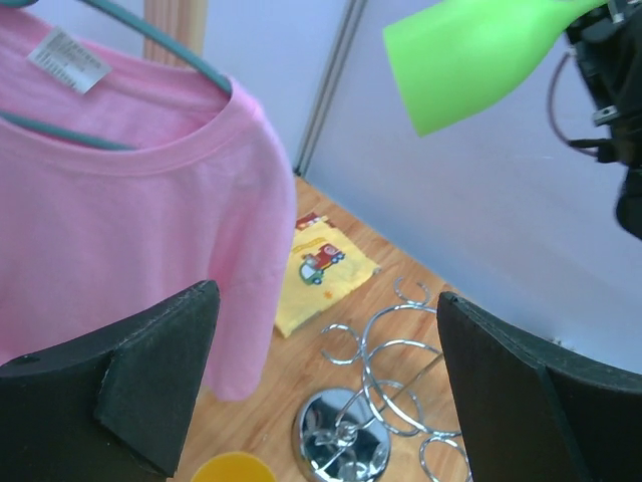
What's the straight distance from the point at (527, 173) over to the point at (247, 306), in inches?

24.8

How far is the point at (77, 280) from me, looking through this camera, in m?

0.343

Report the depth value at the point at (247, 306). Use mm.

355

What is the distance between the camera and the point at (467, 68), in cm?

24.9

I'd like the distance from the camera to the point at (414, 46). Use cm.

25.0

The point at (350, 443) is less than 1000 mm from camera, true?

Yes.

